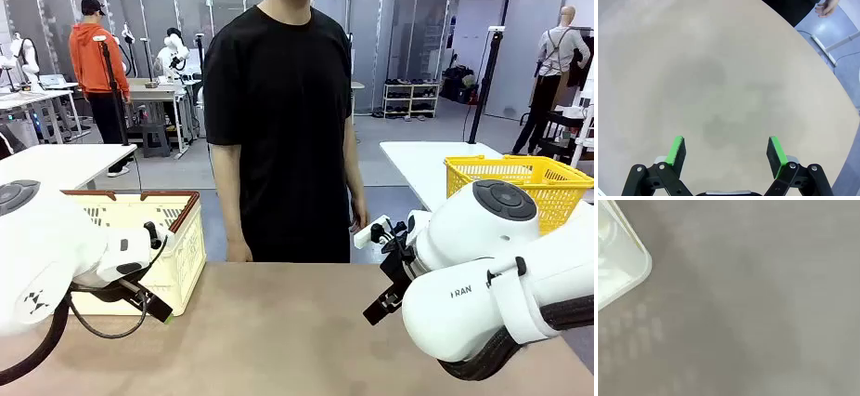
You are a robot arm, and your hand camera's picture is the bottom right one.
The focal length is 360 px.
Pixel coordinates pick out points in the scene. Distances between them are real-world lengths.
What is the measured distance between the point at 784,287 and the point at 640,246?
10.8 centimetres

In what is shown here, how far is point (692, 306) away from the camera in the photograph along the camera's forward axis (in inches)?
10.14

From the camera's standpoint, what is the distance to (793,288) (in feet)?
0.84

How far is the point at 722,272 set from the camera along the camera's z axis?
0.26m

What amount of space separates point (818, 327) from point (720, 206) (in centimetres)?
11.5

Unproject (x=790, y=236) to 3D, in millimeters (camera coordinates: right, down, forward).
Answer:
(46, -46, 264)

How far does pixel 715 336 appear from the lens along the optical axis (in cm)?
25.3

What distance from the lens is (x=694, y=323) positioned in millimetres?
256

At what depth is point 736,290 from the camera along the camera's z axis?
0.26 m

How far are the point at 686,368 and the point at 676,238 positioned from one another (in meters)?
0.10

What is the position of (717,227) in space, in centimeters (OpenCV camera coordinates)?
(-0.8, -5.3, 26.7)

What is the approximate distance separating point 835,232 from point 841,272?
3.1 cm

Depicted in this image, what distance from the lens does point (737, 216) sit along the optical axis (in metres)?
0.27

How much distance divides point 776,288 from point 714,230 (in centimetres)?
6.3

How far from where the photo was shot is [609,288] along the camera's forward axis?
0.783ft

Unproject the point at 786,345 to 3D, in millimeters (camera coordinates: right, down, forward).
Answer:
(41, 33, 251)

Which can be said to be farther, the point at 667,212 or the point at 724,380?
the point at 667,212

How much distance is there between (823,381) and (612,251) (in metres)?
0.17

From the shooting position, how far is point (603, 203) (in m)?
0.17

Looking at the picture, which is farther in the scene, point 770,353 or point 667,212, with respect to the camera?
point 667,212
